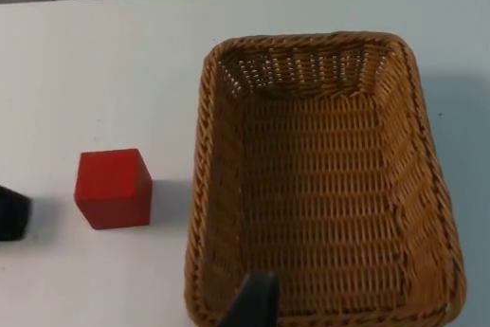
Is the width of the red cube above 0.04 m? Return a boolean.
true

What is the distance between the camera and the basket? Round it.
0.46 m

